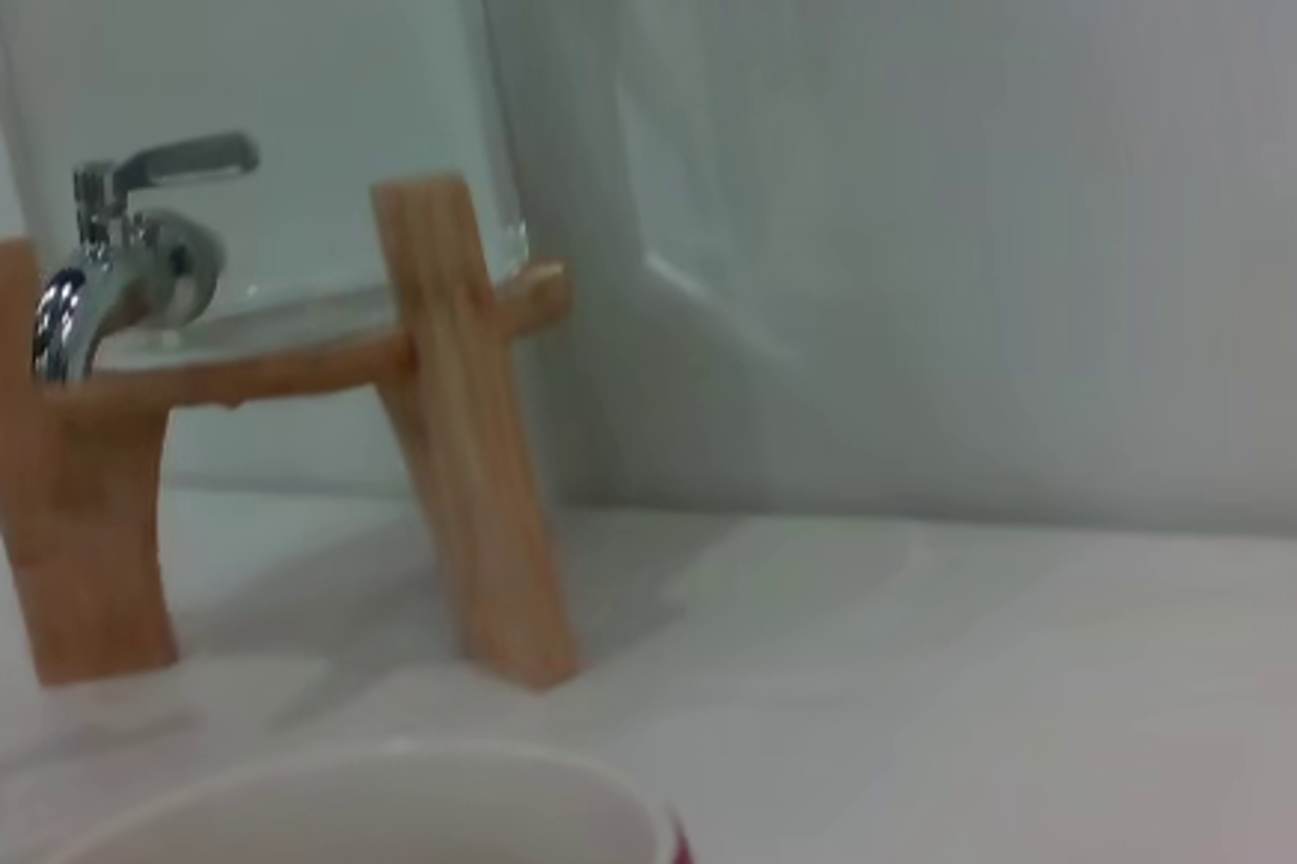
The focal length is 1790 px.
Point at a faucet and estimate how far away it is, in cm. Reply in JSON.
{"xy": [126, 239], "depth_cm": 48.5}
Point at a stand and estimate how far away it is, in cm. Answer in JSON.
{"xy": [467, 467], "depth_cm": 49.3}
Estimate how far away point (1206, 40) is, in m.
0.483
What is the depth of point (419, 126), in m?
0.505
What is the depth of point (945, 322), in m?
0.560
